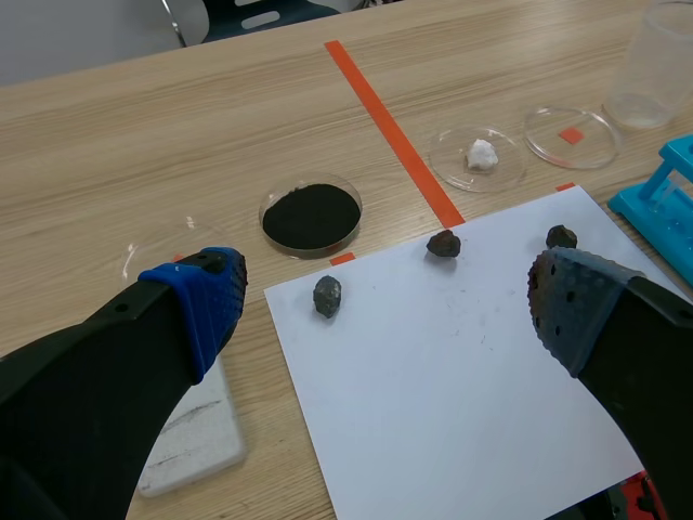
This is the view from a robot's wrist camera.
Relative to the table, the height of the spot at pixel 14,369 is 22.5 centimeters.
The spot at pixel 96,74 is 0.0 centimeters above the table.
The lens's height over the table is 28.3 centimeters.
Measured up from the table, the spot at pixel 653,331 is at 20.9 centimeters.
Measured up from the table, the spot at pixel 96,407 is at 21.1 centimeters.
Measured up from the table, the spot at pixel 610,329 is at 20.0 centimeters.
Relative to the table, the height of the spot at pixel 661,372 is 20.6 centimeters.
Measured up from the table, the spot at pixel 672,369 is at 20.9 centimeters.
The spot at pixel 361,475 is 0.0 centimeters above the table.
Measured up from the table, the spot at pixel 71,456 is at 21.1 centimeters.
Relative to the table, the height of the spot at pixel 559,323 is 18.7 centimeters.
